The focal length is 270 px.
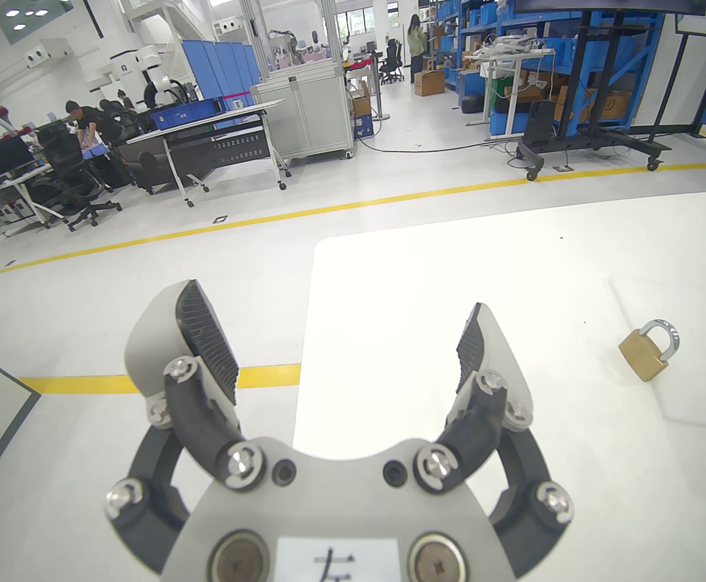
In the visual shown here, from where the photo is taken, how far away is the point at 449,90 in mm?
4931

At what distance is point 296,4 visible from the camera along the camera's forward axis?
2.594 m

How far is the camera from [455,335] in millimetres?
321

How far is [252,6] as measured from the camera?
7.172 ft

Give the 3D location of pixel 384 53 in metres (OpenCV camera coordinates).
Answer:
(0.963, -5.443, 5.763)

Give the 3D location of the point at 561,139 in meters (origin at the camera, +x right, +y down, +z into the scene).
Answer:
(1.731, -1.202, 1.962)

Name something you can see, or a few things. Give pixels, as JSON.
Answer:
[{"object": "padlock", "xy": [645, 352]}]

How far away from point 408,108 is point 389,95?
1.350 m

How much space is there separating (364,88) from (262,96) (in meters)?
1.541

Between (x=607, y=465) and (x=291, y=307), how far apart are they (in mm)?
1264

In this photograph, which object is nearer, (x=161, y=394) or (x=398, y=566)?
(x=398, y=566)

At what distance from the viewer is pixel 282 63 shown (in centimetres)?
256.3

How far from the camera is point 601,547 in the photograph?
0.558 feet

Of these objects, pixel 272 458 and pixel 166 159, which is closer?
pixel 272 458

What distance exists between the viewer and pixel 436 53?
5.177 metres

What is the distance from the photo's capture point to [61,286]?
193.1cm

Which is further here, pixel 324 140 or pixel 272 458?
pixel 324 140

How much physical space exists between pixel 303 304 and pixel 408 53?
7537 millimetres
